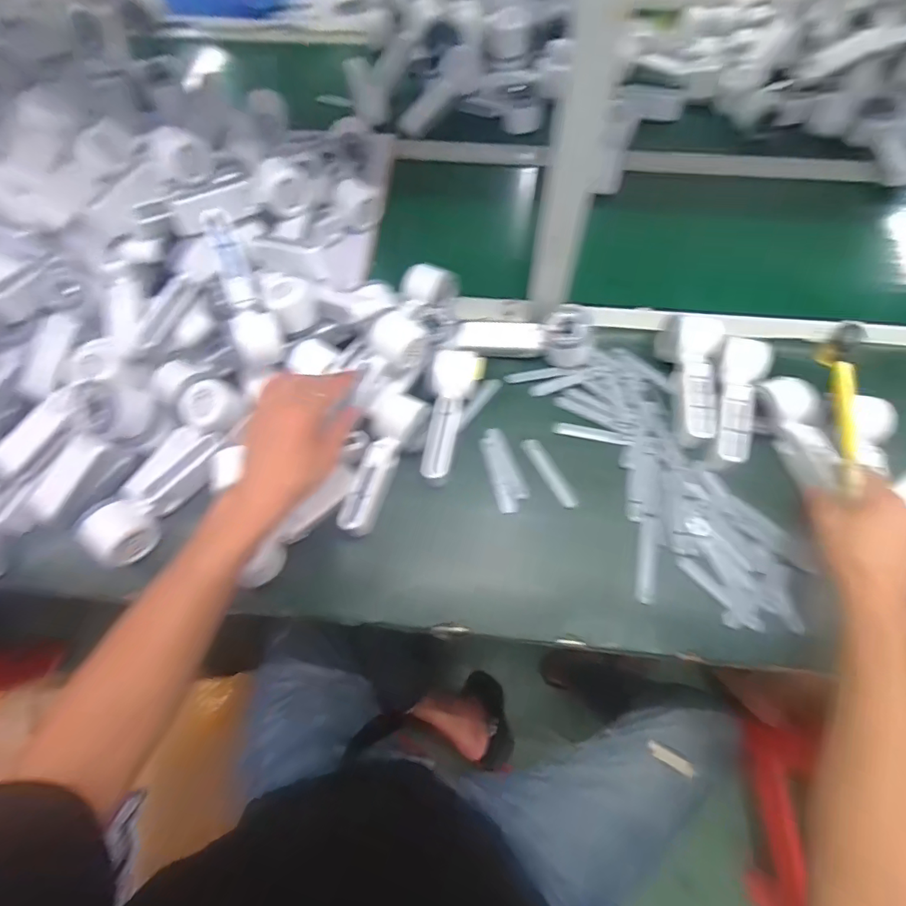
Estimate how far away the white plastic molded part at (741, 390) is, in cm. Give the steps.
Edge pixels: (751, 339), (724, 462)
Real size ≈ 14.7 cm
Size in the image = √((751 − 724)² + (462 − 339)²) = 126 px
Focal length ≈ 480 px
Depth = focal length × real size ÷ size in the image = 480 × 14.7 ÷ 126 = 56.0 cm
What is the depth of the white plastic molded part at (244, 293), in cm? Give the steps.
Edge pixels: (206, 211), (268, 369)
Real size ≈ 19.1 cm
Size in the image = √((268 − 206)² + (369 − 211)²) = 170 px
Depth = focal length × real size ÷ size in the image = 480 × 19.1 ÷ 170 = 53.9 cm
